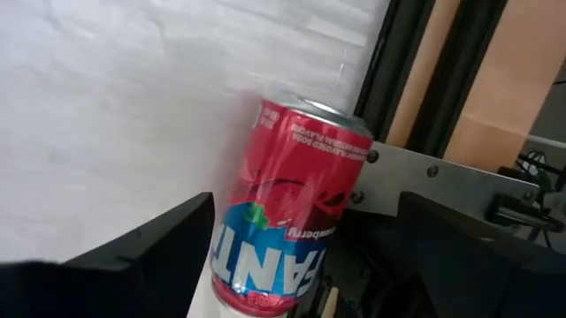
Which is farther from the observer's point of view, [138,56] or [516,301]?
[138,56]

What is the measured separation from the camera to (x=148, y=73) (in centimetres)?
16.2

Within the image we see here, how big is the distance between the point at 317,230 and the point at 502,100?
0.634 ft

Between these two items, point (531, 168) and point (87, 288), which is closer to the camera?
point (87, 288)

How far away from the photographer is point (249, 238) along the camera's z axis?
0.136 meters

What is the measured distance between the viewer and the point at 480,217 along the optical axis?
0.225 meters

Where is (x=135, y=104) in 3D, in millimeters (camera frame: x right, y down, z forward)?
(-84, -31, 165)

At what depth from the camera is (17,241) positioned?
0.171 m

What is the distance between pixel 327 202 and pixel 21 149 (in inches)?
6.62

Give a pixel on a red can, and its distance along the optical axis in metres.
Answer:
(292, 203), 0.133 metres

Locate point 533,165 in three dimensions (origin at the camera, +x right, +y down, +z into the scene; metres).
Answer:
(0.226, 0.006, 0.256)

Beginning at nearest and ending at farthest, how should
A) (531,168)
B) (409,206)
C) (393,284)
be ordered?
(409,206) < (393,284) < (531,168)

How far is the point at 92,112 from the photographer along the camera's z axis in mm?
161

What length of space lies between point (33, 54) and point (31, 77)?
12 millimetres

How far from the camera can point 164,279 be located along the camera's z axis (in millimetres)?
69

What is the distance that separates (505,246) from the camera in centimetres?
6.5

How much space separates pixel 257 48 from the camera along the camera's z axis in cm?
17.3

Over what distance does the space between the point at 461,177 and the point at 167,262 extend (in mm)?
213
